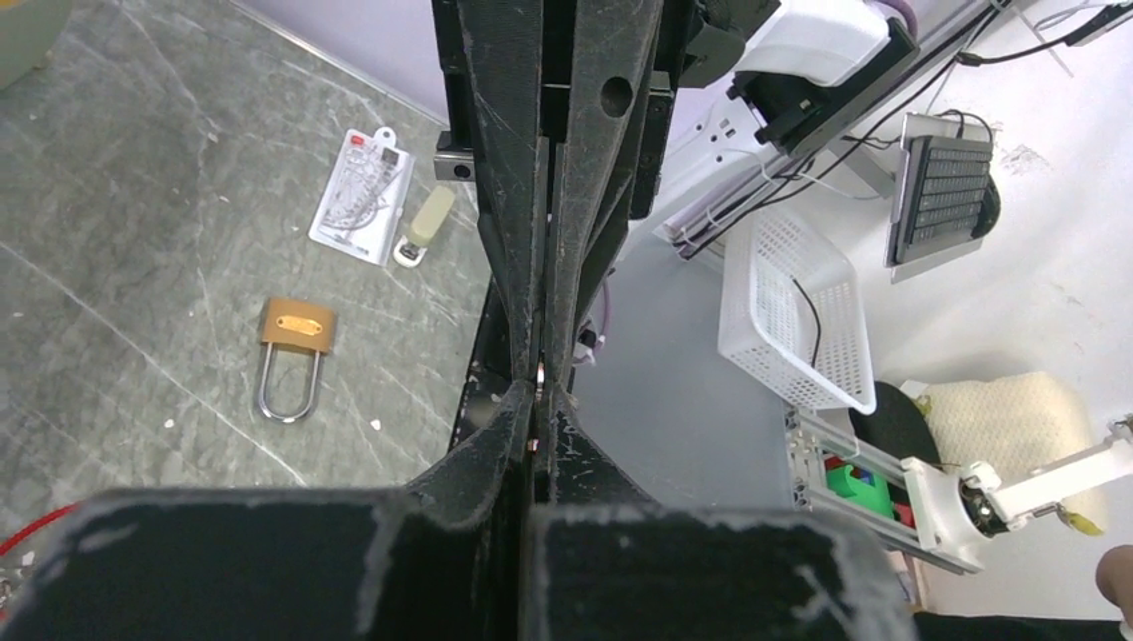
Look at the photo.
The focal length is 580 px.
- Work out how long the brass padlock is.
- 110 mm
- How far off is the brass padlock from whoever took this picture?
- 521 mm
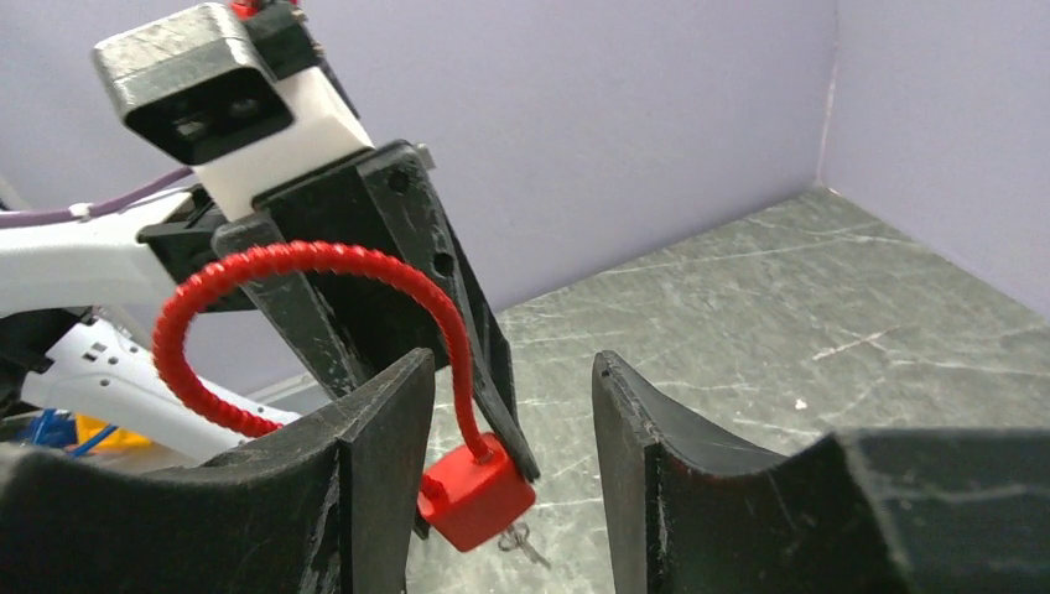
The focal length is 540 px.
- How far off is the small red plastic padlock near (479, 495) from whoever took this picture?
- 173 mm
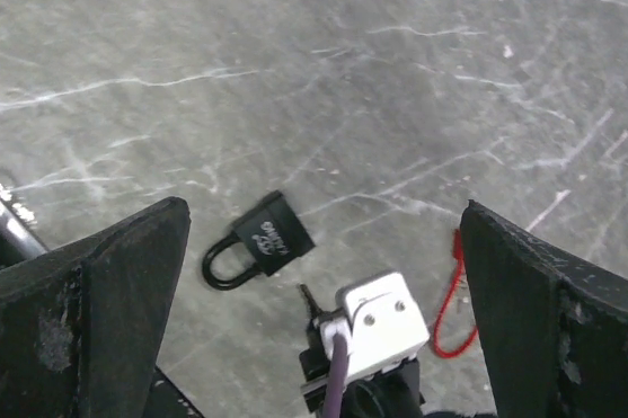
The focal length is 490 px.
- How far off is the black metal padlock from whoever took this picture?
- 388 mm
